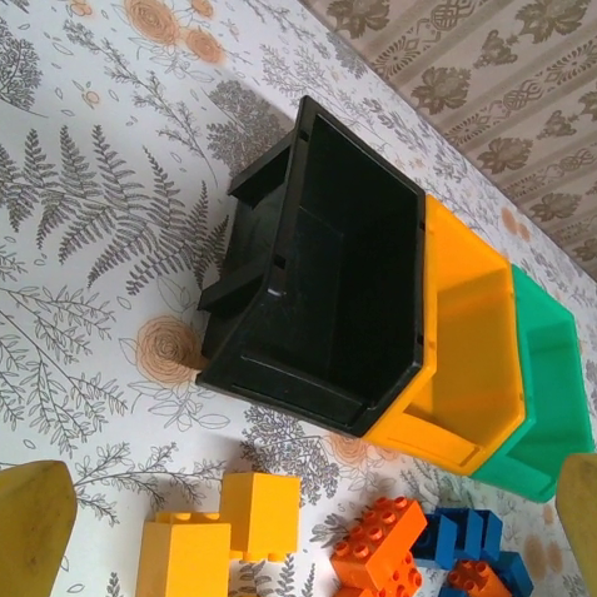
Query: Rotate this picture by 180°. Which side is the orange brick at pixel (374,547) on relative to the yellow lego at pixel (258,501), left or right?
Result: left
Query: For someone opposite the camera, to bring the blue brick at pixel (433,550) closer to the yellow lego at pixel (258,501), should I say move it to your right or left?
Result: right
